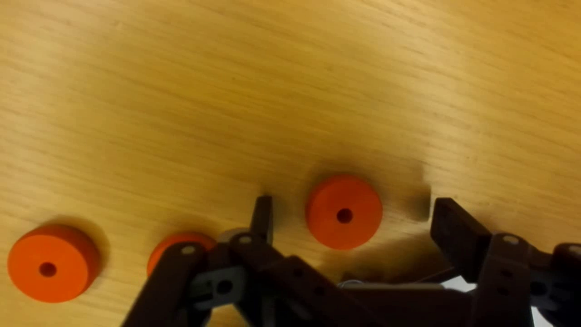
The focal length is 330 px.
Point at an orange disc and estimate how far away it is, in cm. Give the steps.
Location: (53, 255)
Edges: (24, 292), (83, 233)
Span in pixels = √((83 − 24)² + (292 − 233)²) = 83 px
Real span ≈ 3.7 cm
Distance = focal length × real span / span in pixels = 330 × 3.7 / 83 = 14.7 cm
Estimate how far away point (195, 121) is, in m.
0.15
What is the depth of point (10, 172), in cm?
15.0
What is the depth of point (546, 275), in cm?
11.1
